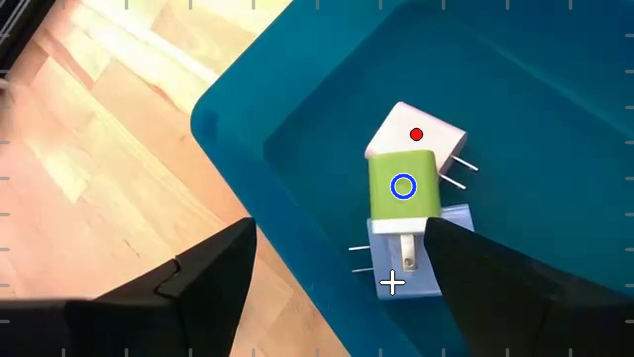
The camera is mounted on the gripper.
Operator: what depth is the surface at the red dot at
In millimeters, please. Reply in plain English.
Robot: Its depth is about 184mm.
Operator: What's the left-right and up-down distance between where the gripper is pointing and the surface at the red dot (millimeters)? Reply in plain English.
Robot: 47mm to the right and 13mm up in the end effector's frame.
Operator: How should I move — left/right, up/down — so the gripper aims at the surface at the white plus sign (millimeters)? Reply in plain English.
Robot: 31mm to the right and 61mm down in the end effector's frame.
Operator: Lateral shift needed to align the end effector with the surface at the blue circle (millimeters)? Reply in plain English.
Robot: My estimate is 33mm to the right.
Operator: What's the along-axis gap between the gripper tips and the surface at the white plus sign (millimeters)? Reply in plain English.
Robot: 50mm ahead.
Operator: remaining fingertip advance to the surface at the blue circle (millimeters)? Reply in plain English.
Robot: Around 53mm forward.
